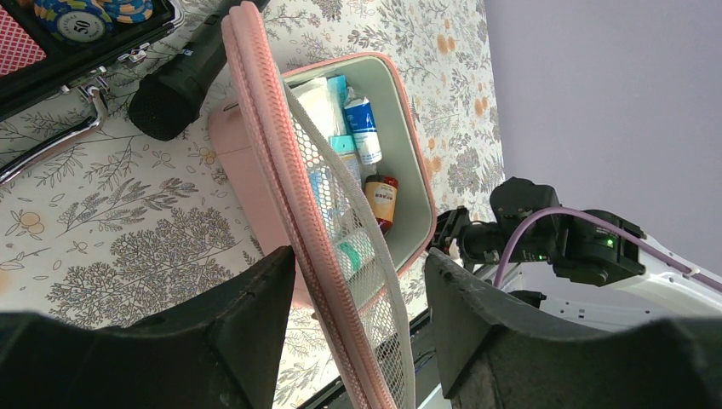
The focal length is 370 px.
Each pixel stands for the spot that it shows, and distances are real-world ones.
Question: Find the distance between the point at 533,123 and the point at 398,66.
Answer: 454 millimeters

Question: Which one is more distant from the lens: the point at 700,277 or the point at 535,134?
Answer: the point at 535,134

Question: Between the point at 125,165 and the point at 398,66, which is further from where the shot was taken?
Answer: the point at 398,66

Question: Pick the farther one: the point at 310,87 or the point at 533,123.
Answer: the point at 533,123

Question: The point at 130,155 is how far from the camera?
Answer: 308 millimeters

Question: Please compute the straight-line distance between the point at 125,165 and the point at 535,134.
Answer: 860 millimeters

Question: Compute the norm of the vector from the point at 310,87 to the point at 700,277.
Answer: 502 millimeters

